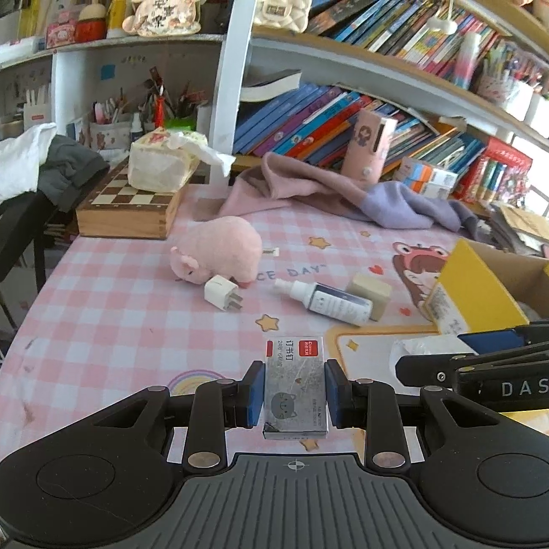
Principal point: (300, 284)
Question: From the gripper camera's point of view, where exactly is the pink plush pig? Please answer with x, y, z in mm using the axes x right, y down, z forward.
Answer: [-81, -49, 337]

